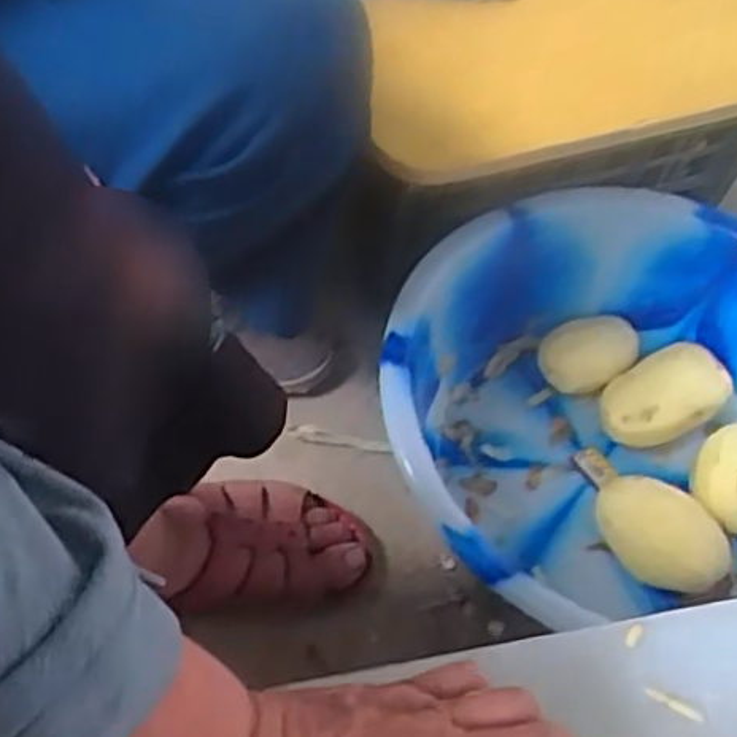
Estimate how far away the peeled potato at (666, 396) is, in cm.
72.9
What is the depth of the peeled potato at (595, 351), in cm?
75.8
